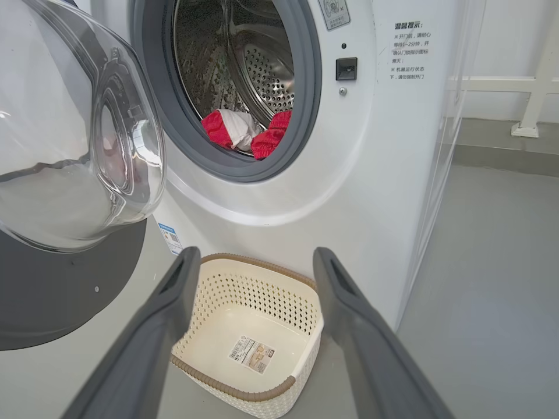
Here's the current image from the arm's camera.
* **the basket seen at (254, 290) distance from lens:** 611 mm
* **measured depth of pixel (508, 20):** 1000 mm
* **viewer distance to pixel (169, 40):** 510 mm
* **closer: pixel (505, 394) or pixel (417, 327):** pixel (505, 394)
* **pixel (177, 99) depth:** 562 mm
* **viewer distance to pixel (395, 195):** 356 mm
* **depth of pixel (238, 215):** 553 mm
